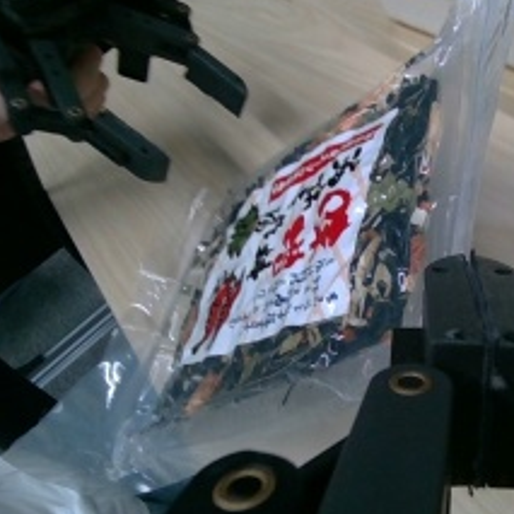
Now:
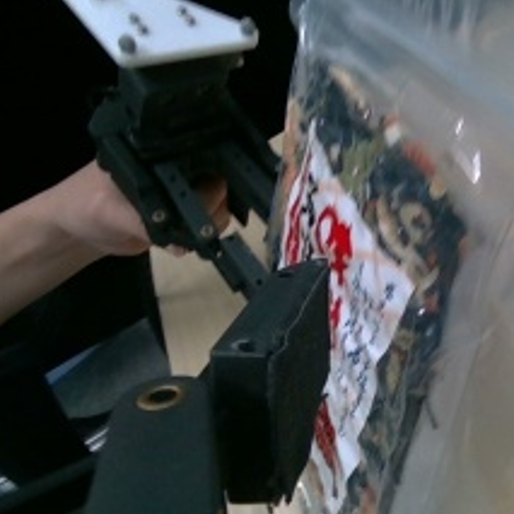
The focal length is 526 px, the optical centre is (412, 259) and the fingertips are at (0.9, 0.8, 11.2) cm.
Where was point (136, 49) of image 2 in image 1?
out of view
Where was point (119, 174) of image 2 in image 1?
out of view
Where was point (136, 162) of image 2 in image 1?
[3, 42]
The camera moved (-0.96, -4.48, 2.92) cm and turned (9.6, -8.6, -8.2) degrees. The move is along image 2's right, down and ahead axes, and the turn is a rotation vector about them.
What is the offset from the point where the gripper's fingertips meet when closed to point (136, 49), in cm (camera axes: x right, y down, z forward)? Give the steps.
In image 1: out of view, so can't triangulate
Estimated depth ≈ 21.9 cm
Right of the camera ≈ -11.6 cm
Down from the camera ≈ -8.9 cm
Offset = (right, down, depth) − fingertips = (-11.6, -8.9, 21.9) − (0.9, 0.8, 11.2) = (-12.5, -9.7, 10.7) cm
Is that point where the fingertips would close? no
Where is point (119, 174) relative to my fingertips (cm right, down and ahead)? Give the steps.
In image 1: out of view, so can't triangulate
Estimated depth ≈ 25.5 cm
Right of the camera ≈ -14.4 cm
Down from the camera ≈ -4.2 cm
Offset = (right, down, depth) − fingertips = (-14.4, -4.2, 25.5) − (0.9, 0.8, 11.2) = (-15.3, -5.0, 14.3) cm
Is that point where the fingertips would close? no
